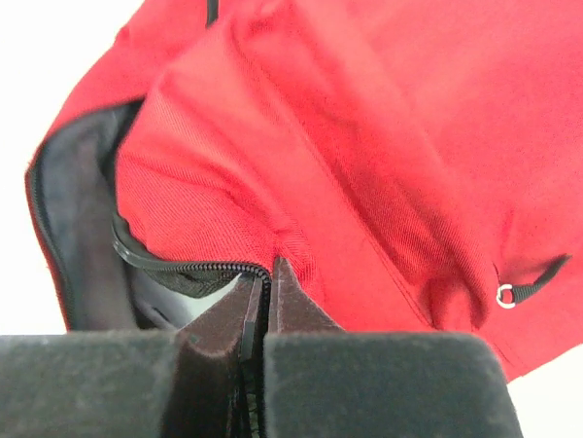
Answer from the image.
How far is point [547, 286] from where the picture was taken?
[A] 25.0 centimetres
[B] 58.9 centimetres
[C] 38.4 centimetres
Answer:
[A] 25.0 centimetres
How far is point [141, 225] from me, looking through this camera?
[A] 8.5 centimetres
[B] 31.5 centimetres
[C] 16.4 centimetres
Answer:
[C] 16.4 centimetres
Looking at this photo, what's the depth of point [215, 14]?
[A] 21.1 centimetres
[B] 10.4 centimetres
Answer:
[A] 21.1 centimetres
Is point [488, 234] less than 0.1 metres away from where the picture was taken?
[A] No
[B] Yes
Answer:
[A] No
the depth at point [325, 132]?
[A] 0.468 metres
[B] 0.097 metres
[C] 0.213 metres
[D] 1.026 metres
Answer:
[C] 0.213 metres
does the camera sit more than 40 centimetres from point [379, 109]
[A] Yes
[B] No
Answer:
[B] No
